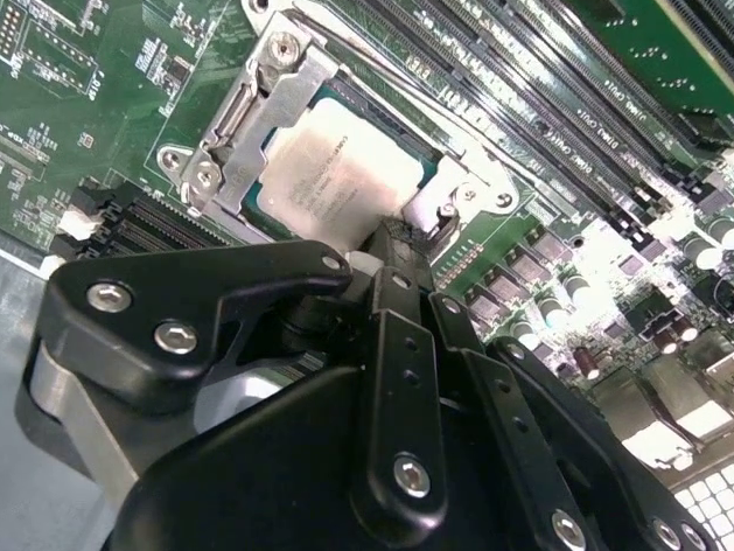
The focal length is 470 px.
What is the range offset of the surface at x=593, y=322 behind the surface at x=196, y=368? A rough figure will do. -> 4 inches
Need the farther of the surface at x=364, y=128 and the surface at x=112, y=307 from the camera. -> the surface at x=364, y=128
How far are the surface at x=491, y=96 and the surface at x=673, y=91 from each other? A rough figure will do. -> 2 inches
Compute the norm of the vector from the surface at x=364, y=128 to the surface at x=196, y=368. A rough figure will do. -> 4 inches
